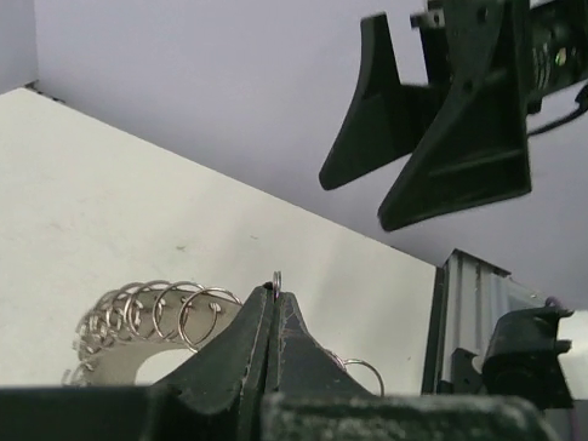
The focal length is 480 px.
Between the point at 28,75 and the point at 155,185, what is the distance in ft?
1.09

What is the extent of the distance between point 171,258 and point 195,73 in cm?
30.5

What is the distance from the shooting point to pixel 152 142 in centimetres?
79.6

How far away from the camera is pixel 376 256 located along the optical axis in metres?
0.68

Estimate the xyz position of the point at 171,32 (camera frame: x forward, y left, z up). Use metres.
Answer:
(0.693, 0.176, 0.270)

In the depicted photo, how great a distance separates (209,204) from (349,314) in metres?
0.24

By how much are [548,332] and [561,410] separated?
223 millimetres

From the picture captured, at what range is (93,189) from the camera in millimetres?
612

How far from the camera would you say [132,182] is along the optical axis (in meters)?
0.65

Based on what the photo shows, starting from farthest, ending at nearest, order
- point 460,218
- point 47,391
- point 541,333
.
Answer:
1. point 460,218
2. point 541,333
3. point 47,391

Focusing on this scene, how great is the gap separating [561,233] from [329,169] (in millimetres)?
490

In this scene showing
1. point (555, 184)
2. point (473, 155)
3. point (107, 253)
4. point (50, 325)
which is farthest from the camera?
point (555, 184)

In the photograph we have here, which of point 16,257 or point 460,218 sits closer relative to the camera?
point 16,257

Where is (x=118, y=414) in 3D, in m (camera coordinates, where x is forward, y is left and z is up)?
(0.032, 0.012, -0.013)

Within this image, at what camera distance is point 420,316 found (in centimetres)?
60.4

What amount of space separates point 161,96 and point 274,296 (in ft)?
2.24

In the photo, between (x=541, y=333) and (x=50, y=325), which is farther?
(x=50, y=325)

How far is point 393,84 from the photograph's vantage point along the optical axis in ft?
1.10

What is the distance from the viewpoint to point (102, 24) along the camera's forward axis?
0.72m

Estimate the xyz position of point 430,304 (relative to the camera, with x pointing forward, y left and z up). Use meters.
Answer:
(0.627, -0.181, -0.112)

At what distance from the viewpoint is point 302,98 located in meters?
0.69

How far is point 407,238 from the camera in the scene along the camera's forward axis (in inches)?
29.52

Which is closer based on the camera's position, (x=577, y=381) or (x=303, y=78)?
(x=577, y=381)
